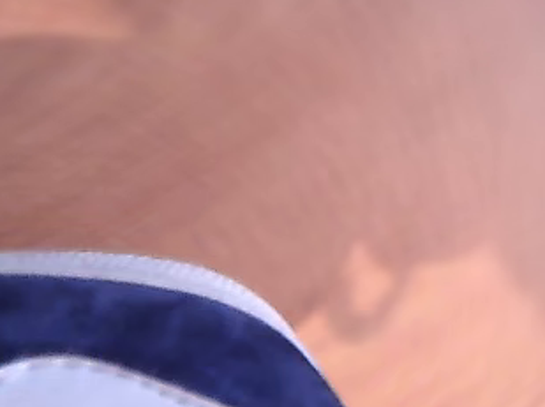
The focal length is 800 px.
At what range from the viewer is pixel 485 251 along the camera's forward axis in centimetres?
24.3

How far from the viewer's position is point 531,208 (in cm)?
24.6

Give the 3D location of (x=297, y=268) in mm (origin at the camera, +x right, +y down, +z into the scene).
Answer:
(7, 19, 232)

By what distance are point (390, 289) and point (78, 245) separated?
0.090 metres

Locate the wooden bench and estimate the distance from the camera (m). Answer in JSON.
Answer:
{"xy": [470, 124], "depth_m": 0.242}

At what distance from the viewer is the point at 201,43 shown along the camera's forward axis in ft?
0.746

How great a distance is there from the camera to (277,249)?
0.757ft

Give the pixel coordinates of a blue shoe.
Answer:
(29, 344)

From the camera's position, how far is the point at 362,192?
0.236 meters

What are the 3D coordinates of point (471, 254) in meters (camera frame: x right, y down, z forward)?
(0.061, 0.016, 0.242)

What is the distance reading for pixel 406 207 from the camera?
0.782 ft

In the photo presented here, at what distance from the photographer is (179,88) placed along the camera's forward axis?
22.6cm

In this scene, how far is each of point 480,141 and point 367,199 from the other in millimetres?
40

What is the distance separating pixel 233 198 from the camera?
22.8 centimetres

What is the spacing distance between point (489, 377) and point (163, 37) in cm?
13.9

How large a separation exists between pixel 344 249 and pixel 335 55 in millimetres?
56
